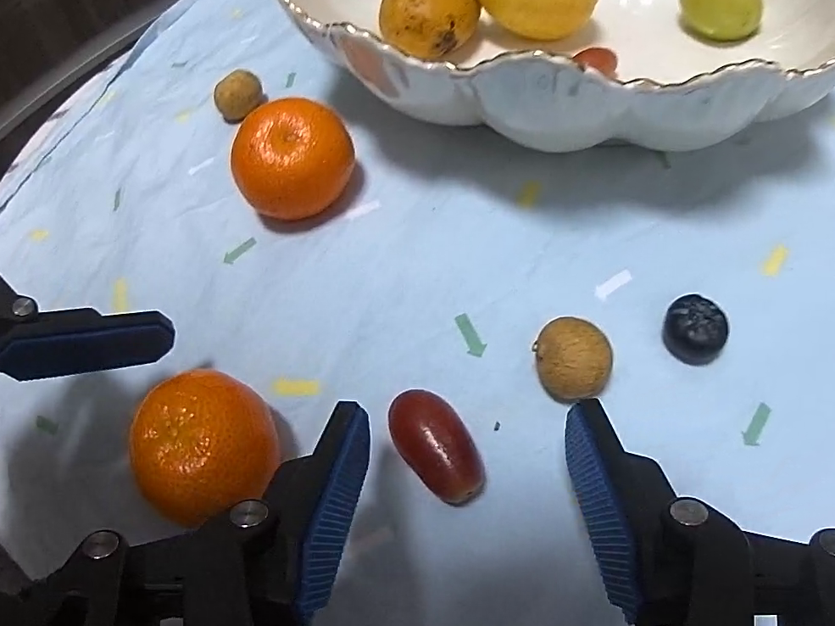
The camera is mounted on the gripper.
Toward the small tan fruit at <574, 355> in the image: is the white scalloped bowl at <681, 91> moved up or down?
Down.
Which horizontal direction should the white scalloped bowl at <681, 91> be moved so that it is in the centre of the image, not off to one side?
Left.
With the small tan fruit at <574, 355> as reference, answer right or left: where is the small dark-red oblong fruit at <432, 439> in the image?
Left.
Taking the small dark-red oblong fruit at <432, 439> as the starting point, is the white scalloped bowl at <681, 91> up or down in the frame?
Up.
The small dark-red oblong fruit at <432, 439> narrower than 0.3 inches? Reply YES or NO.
NO.
